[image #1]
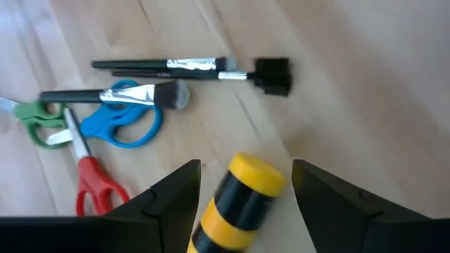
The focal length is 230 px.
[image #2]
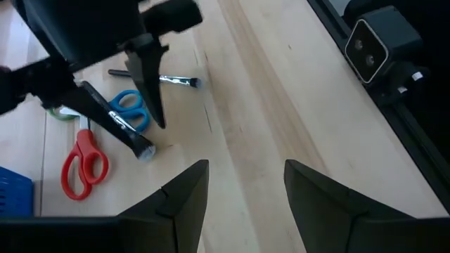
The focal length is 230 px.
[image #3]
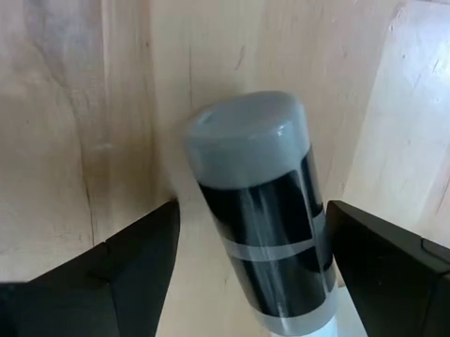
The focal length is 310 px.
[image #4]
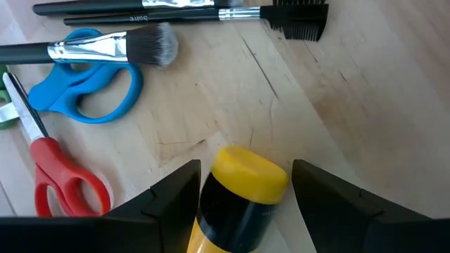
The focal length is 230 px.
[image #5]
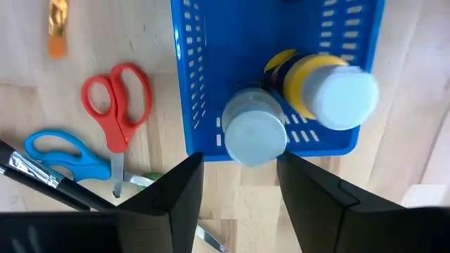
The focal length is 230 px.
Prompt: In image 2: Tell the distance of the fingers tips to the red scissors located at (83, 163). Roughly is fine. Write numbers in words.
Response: twenty-two centimetres

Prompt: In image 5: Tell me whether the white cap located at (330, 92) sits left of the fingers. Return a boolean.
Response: false

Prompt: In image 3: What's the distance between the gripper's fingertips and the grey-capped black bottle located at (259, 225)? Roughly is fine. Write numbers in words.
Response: three centimetres

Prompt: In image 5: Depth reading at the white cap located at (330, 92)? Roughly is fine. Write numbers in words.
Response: ten centimetres

